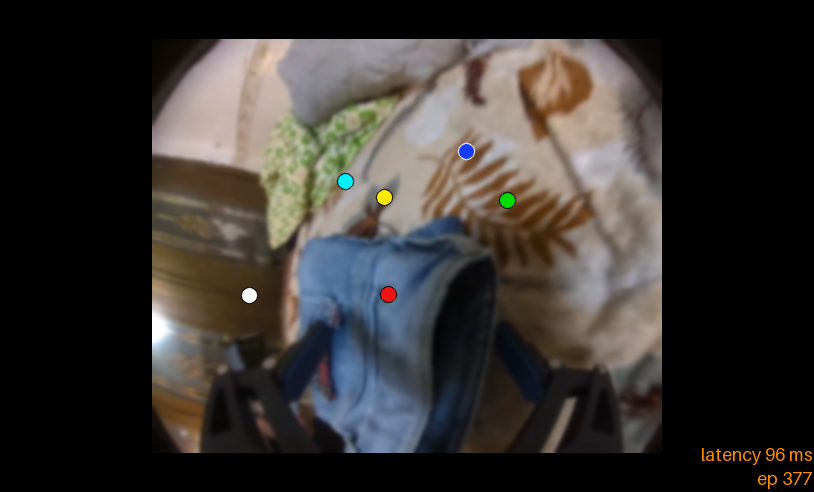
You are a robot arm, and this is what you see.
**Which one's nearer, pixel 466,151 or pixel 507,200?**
pixel 507,200

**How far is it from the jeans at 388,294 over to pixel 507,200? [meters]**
0.107

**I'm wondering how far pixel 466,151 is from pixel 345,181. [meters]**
0.306

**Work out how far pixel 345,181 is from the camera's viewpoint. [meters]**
0.384

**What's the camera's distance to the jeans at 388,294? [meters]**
0.107

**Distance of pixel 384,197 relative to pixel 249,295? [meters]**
1.085

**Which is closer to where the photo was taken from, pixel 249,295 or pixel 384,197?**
pixel 384,197

